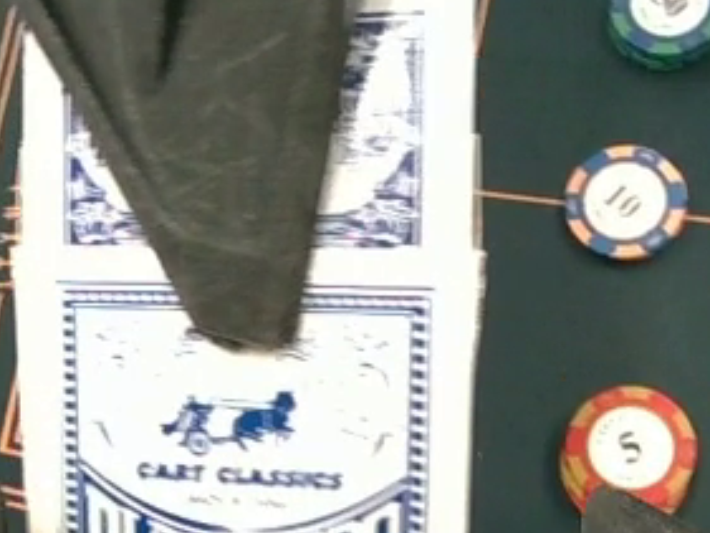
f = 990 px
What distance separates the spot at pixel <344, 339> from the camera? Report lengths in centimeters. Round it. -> 13 centimeters
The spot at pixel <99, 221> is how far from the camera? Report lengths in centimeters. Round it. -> 14 centimeters
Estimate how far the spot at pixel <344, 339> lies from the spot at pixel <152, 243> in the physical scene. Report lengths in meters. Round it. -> 0.03 meters
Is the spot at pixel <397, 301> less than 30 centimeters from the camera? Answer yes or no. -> yes
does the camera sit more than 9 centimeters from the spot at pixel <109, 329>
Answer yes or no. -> yes
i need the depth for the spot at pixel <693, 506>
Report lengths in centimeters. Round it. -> 33 centimeters
